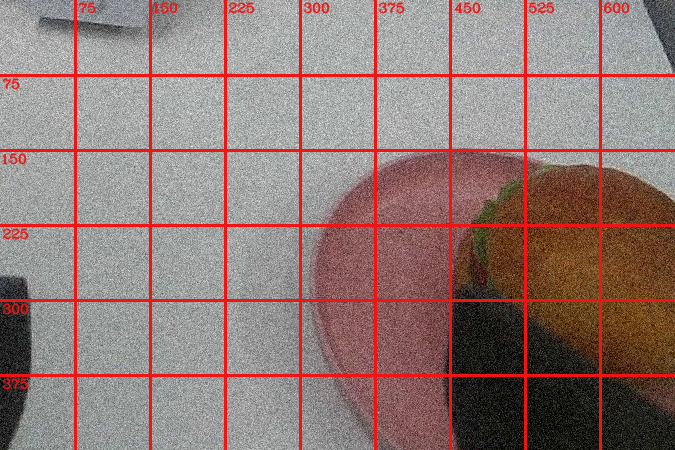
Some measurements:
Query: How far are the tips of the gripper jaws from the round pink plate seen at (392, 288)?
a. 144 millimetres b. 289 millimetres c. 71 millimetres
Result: b
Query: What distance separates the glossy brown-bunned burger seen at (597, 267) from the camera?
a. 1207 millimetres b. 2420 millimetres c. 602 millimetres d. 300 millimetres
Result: d
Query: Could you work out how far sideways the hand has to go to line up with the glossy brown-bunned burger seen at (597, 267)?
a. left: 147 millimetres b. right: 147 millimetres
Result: b
